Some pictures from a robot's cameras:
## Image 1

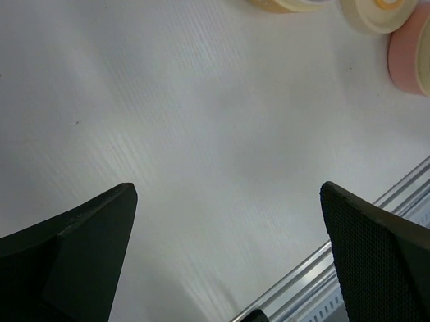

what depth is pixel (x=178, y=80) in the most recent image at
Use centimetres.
27.8cm
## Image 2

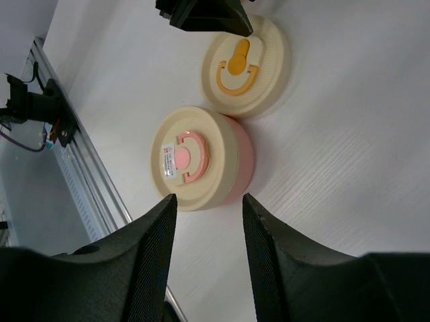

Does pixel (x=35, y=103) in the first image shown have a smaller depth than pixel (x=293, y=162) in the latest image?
yes
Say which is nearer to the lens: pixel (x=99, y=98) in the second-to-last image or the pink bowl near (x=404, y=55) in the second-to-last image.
pixel (x=99, y=98) in the second-to-last image
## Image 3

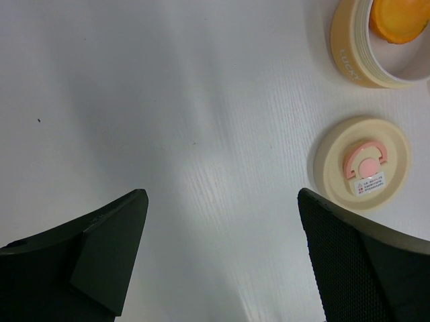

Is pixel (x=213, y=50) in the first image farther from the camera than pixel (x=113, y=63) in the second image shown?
no
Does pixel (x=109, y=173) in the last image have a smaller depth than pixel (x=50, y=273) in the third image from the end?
no
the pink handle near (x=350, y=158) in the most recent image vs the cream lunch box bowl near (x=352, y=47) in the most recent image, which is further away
the pink handle
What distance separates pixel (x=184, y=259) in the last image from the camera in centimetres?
30.9cm
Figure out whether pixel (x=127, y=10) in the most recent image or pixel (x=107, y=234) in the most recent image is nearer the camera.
pixel (x=107, y=234) in the most recent image
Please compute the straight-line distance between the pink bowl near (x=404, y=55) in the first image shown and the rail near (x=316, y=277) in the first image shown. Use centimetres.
31.5cm
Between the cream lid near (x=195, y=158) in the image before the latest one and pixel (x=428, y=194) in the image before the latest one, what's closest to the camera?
pixel (x=428, y=194) in the image before the latest one
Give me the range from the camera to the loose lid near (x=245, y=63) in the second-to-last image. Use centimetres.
29.0cm
